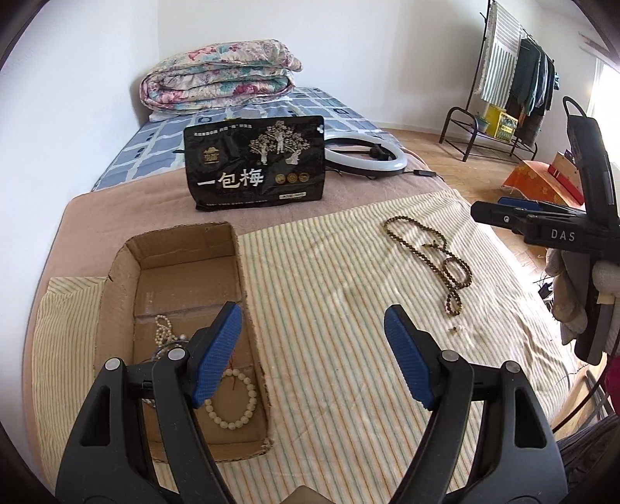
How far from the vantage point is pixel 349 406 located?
203 mm

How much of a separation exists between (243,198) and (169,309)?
0.221m

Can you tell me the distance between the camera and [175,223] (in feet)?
1.202

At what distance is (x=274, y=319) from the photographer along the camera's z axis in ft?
0.875

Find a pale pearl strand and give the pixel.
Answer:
(161,332)

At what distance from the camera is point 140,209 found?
38.5cm

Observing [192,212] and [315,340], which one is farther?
[192,212]

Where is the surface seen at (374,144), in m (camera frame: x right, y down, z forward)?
(0.183, -0.289, 0.628)

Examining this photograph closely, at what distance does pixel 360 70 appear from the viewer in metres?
1.345

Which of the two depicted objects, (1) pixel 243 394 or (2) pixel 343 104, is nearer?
(1) pixel 243 394

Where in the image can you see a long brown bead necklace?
[434, 258]

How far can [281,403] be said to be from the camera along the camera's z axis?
0.660ft

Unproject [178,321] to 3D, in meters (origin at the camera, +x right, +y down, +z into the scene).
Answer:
(-0.158, 0.092, 0.244)

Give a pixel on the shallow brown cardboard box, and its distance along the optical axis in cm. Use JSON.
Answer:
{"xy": [116, 310], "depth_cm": 20.5}

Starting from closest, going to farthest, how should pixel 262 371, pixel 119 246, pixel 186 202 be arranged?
pixel 262 371, pixel 119 246, pixel 186 202

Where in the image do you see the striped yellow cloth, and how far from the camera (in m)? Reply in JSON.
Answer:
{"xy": [329, 310], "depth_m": 0.281}

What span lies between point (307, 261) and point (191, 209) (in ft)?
0.782

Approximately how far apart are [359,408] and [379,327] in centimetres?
10.2

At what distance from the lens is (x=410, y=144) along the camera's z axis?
5.101 feet

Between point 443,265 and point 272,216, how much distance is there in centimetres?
29.1

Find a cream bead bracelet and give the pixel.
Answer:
[231, 399]

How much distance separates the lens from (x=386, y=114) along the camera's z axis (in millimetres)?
1654
